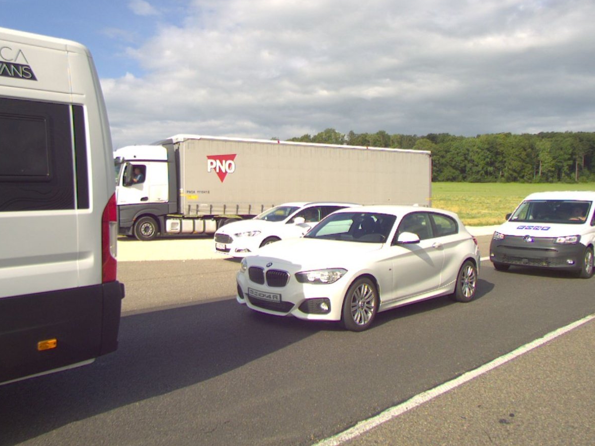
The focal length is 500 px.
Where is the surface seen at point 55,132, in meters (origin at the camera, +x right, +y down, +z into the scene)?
(-1.50, -0.54, 2.95)

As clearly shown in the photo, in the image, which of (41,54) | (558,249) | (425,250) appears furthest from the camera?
(558,249)

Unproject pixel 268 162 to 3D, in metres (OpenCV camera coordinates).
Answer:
(-1.28, -2.55, 21.61)

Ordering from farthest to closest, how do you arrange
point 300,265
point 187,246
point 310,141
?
point 310,141
point 187,246
point 300,265

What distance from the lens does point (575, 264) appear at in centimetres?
1054

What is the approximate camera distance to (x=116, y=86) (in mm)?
3243

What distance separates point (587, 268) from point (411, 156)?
624 inches

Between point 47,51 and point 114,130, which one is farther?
point 114,130

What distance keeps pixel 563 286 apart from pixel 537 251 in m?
1.44

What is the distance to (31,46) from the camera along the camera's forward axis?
2.92 meters

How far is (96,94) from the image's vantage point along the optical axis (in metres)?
3.21

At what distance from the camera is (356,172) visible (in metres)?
24.2

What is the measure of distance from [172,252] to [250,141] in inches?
305

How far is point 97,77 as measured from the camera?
3243 millimetres

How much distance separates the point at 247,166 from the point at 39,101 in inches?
717

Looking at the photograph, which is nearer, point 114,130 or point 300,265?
point 114,130

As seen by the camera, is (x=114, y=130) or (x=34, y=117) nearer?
(x=34, y=117)

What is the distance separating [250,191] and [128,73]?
17992mm

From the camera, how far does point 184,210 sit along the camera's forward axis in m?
19.7

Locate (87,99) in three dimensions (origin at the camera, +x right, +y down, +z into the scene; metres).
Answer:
(-1.39, -0.79, 3.16)

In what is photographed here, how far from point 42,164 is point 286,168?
19.3 m

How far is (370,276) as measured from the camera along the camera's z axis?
20.6 ft

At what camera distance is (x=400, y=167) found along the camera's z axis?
25671mm
